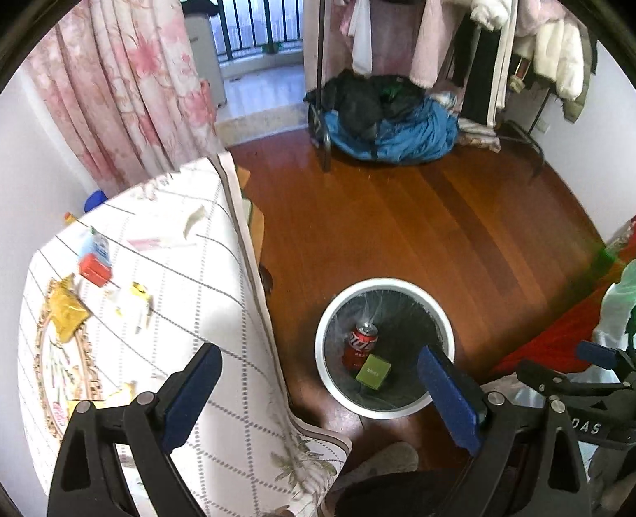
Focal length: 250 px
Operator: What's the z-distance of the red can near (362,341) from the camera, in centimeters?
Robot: 56.8 cm
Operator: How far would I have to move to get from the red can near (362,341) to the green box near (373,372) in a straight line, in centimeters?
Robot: 8.0 cm
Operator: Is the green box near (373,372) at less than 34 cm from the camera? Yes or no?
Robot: no
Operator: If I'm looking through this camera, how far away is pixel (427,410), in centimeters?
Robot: 55.6 cm
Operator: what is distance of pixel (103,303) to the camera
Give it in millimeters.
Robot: 260 mm
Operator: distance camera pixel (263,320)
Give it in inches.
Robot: 13.6 in
